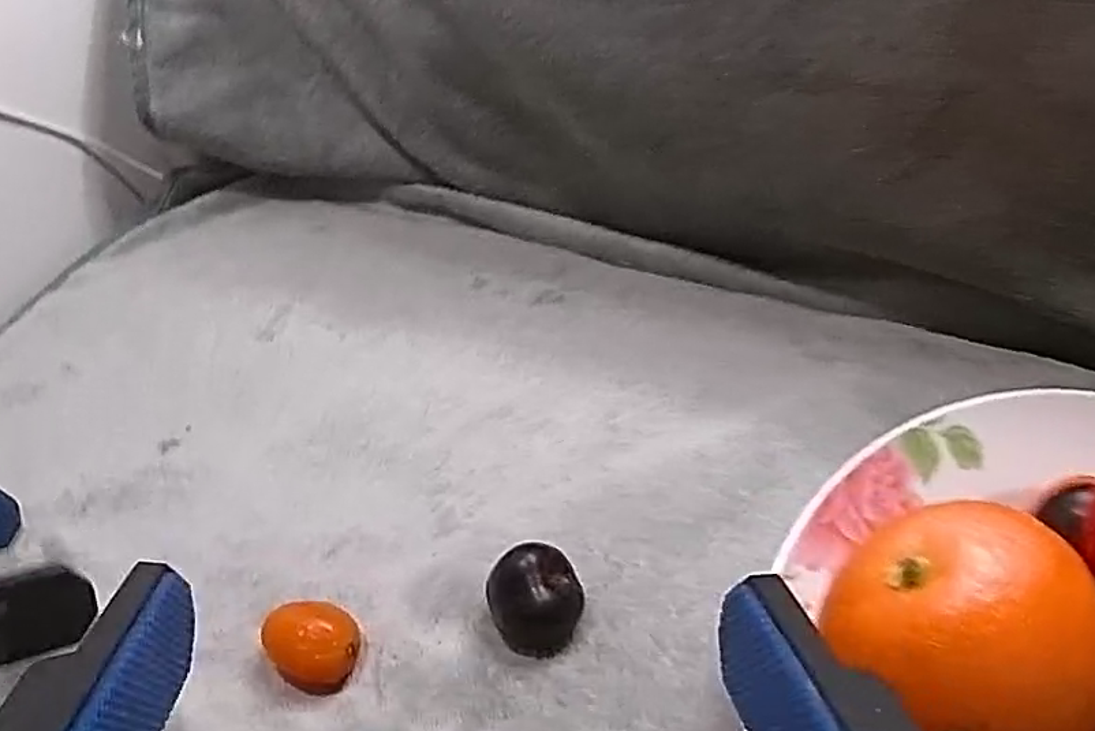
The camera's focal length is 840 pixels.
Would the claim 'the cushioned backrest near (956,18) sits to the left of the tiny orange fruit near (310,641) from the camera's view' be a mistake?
Yes
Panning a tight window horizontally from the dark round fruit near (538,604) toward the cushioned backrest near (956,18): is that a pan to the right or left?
Right
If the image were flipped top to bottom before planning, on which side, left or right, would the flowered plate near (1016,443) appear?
Right
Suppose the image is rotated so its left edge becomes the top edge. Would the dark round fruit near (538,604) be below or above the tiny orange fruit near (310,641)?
Below
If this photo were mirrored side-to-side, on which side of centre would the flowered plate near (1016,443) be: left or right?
Left
